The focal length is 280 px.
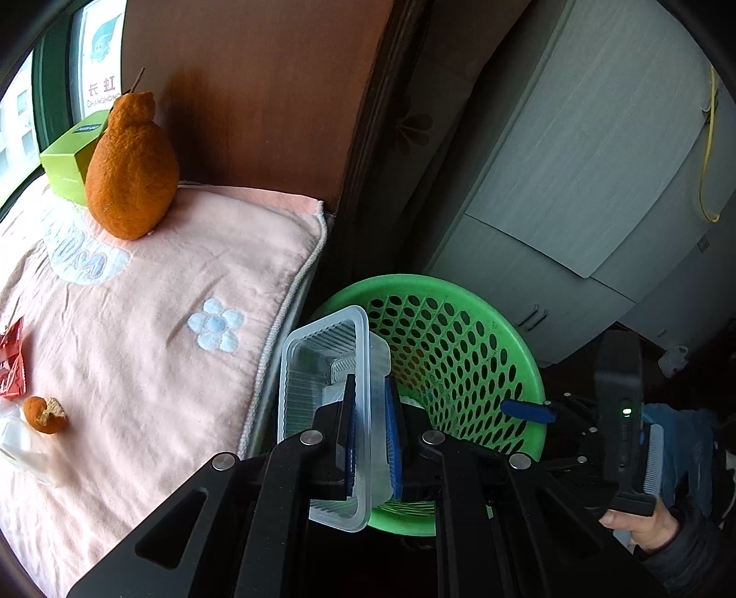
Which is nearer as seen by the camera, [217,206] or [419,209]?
[217,206]

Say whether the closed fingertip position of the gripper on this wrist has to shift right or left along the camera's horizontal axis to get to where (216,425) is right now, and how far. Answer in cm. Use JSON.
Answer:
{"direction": "left", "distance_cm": 9.2}

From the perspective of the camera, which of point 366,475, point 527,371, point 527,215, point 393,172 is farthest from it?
point 393,172

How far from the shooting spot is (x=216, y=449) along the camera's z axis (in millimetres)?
138

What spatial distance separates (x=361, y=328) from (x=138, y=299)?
0.19m

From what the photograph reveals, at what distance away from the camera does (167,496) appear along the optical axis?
0.11 m

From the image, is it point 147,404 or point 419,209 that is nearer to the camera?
point 147,404

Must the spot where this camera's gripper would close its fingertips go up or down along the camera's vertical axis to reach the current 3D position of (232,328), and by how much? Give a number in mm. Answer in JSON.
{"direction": "up", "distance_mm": 23}

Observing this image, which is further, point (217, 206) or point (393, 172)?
point (393, 172)

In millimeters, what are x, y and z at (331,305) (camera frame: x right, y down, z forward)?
(-34, -7, 270)

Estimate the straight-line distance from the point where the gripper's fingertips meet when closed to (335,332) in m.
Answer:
0.03

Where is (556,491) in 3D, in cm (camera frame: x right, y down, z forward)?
(4.9, 4.6, 4.9)

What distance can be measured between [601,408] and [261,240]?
0.28 metres

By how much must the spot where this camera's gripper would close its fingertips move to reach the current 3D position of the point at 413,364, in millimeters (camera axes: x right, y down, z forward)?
(71, 44, 296)

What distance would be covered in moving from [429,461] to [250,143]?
286mm

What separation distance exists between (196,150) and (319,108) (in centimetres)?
14.6

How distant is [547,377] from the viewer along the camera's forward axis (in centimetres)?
88.8

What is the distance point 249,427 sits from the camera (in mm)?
154

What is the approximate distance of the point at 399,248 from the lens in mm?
749

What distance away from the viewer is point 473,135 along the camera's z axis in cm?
44.2

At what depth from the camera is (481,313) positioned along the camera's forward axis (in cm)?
31.7

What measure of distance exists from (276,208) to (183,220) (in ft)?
0.32

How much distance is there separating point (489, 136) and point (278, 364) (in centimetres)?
48.5

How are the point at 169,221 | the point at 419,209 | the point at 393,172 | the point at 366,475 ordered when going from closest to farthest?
the point at 366,475 < the point at 169,221 < the point at 393,172 < the point at 419,209

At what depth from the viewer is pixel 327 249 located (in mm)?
281

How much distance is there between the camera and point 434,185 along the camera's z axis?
1.981 ft

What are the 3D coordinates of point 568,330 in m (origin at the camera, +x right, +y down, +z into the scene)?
(0.631, 0.054, 0.724)
